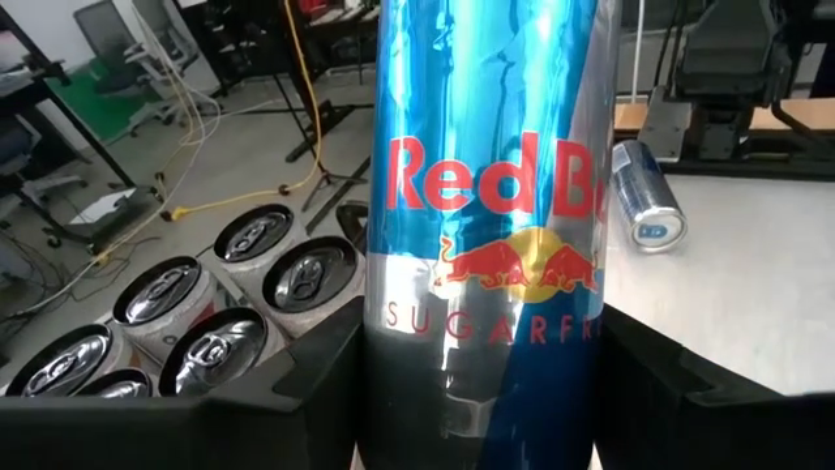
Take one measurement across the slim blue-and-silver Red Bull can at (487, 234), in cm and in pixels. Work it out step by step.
Real size ≈ 4.5 cm
Edge pixels: (370, 228), (604, 240)
Size in pixels = √((604 − 370)² + (240 − 228)²) = 234 px
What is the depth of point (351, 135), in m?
2.784
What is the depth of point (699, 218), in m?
0.431
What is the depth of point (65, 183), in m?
3.407
